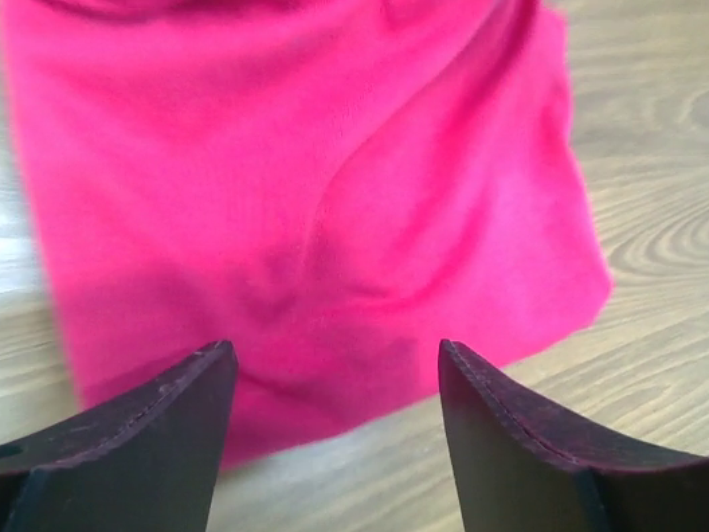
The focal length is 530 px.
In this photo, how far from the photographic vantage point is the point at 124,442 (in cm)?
7.9

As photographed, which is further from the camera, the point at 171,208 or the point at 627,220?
the point at 627,220

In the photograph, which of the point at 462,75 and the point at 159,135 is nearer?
the point at 159,135

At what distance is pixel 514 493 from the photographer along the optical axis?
82mm

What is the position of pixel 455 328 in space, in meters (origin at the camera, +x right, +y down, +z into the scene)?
(0.040, 0.024, 0.204)

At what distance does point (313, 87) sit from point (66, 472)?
14.5 centimetres

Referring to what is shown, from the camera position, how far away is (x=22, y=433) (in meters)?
0.141

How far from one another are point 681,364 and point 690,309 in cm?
3.1

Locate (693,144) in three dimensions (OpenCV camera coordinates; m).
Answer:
(0.189, -0.068, 0.294)

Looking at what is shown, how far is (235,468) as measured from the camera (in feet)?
0.551

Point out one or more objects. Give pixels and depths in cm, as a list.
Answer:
- pink t-shirt [298,168]: 17.4 cm

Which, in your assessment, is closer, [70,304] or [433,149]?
[70,304]

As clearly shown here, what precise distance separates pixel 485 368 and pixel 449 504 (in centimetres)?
11.8

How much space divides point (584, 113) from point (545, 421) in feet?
0.683

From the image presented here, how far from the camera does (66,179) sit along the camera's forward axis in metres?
0.144

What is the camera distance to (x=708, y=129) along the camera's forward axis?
301mm

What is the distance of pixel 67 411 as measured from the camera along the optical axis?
0.147 metres

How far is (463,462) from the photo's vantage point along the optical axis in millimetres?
120
